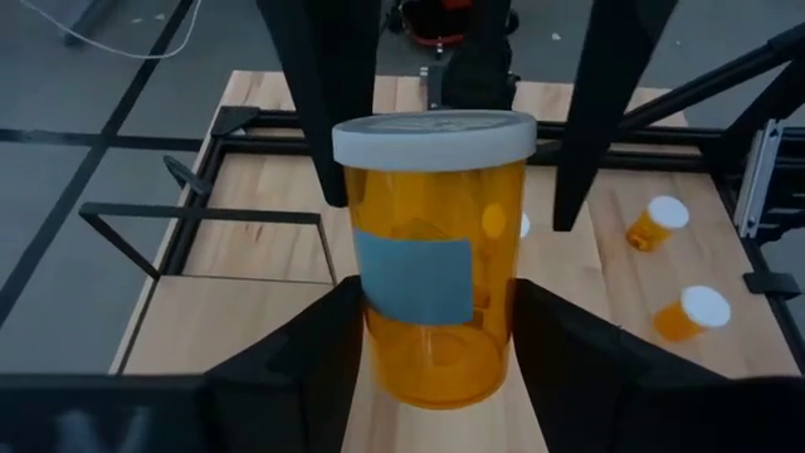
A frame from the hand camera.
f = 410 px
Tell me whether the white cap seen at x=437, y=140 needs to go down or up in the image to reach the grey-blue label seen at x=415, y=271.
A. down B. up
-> A. down
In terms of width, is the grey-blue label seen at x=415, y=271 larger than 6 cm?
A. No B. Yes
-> A. No
